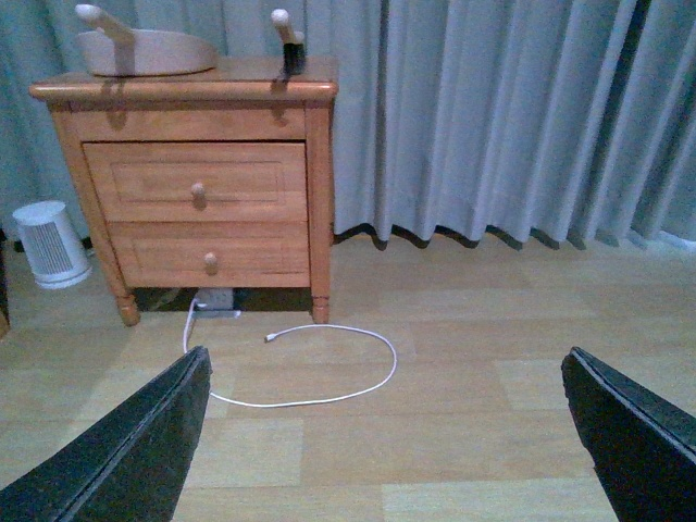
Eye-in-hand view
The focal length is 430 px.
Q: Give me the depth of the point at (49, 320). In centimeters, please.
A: The camera is 97.1 cm from the point at (49, 320).
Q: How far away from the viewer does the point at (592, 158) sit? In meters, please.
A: It's roughly 1.064 m from the lens.
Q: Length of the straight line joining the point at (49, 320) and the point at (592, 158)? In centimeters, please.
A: Around 134.2 cm, point to point.
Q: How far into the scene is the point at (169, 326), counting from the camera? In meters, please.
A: Estimated at 0.950 m.
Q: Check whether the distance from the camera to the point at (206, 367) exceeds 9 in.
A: no
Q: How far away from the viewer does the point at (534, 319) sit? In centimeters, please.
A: 98.6 cm or so.
